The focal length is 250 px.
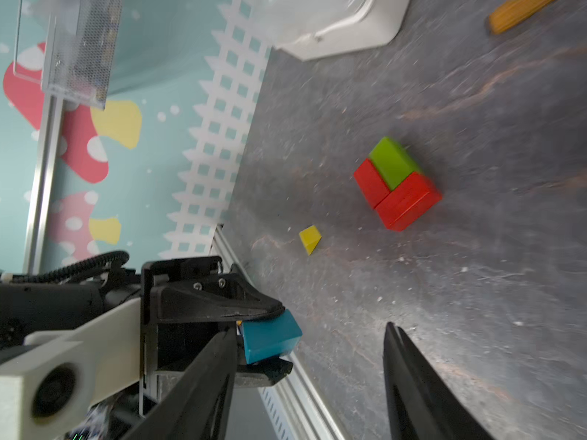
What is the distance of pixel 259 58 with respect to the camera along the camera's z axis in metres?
0.711

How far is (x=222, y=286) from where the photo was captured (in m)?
0.197

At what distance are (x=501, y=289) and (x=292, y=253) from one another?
0.314 meters

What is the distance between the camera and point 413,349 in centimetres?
8.0

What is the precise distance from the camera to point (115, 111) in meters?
0.602

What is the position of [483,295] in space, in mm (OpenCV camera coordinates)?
(172, 64, 219)

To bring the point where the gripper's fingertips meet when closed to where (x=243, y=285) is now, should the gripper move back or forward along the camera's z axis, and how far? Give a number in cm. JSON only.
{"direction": "forward", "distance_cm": 10.1}

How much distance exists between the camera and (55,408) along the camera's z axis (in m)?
0.115

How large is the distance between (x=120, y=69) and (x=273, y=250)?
535 millimetres

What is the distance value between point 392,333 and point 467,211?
0.206 m

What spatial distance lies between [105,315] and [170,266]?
0.047 m

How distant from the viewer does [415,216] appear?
26.9cm

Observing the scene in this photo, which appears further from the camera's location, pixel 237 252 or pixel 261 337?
pixel 237 252

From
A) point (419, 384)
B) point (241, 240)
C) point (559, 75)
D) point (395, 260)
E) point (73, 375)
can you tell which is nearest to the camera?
point (419, 384)

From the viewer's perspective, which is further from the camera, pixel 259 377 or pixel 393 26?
pixel 393 26

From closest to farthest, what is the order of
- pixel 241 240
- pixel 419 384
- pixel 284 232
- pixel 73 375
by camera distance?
pixel 419 384, pixel 73 375, pixel 284 232, pixel 241 240

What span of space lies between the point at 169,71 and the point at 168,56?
0.031 meters

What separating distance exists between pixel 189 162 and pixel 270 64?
13.56 inches

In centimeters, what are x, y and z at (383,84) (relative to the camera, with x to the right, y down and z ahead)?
(12.8, -18.1, 34.2)

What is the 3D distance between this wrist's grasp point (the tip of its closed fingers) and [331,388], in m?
0.304

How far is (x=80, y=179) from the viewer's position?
0.617 metres

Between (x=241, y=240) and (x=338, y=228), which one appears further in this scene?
(x=241, y=240)

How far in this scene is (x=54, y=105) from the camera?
0.539 metres

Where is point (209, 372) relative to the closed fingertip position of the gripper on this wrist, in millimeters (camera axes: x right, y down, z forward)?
(-29, -4, -19)

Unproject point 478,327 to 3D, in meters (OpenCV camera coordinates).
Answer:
(0.167, 0.090, 0.219)

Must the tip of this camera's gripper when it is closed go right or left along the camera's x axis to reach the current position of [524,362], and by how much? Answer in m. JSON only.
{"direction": "right", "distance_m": 0.179}

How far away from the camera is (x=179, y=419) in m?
0.062
